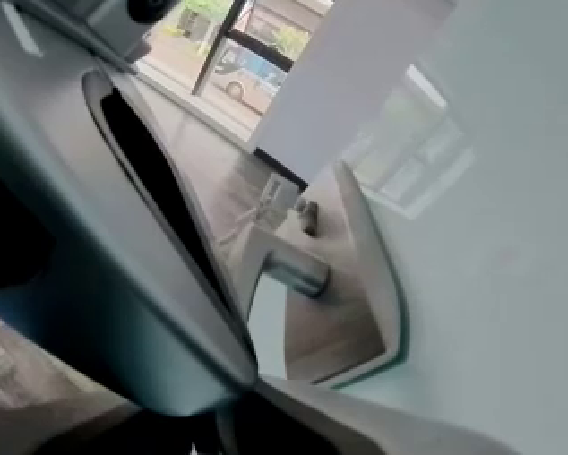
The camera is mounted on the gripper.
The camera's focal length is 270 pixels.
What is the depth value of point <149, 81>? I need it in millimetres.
Approx. 2619 mm
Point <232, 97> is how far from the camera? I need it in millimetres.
Approx. 2778 mm
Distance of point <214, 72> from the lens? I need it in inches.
Approx. 105.9 in
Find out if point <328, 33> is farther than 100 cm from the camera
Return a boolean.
True
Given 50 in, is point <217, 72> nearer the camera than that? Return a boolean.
False
